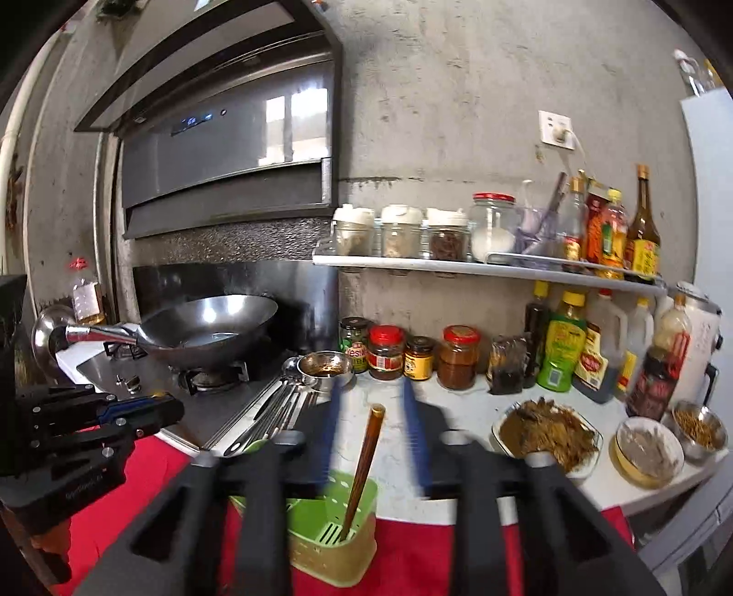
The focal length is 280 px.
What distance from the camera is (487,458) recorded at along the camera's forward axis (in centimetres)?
7.1

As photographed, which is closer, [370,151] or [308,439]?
[308,439]

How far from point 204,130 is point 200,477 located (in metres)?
0.849

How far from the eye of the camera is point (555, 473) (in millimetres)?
61

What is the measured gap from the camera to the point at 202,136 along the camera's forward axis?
565 mm

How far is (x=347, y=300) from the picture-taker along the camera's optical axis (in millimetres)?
687

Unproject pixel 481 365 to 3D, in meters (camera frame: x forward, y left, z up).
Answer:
(0.658, -0.277, -0.129)

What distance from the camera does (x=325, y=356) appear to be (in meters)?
0.641

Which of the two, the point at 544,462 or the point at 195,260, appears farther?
the point at 195,260

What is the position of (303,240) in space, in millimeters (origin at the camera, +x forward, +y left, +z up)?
(664, 163, 181)

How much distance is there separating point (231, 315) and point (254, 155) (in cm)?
41.8

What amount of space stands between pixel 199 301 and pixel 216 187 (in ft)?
1.048

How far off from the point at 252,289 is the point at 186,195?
37.2 cm

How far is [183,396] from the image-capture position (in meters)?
0.507

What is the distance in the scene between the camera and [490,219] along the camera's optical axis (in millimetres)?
470

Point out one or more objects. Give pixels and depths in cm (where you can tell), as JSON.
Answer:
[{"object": "steel wok", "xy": [210, 330], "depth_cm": 67.9}, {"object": "white counter", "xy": [458, 413], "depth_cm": 52.1}, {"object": "red cloth", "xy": [412, 554], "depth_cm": 24.1}, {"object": "brown chopstick", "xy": [365, 462]}, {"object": "green utensil holder", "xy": [320, 545], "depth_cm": 16.4}]

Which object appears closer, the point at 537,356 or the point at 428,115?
the point at 428,115

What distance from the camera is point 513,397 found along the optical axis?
1.815 ft
